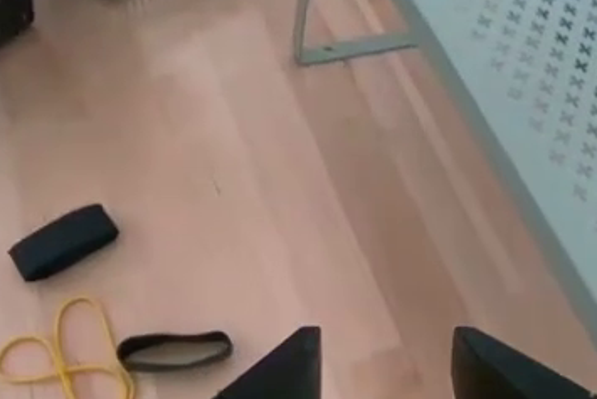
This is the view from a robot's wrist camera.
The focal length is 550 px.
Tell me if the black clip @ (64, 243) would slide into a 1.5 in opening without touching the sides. yes
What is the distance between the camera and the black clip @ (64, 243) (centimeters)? 30.0
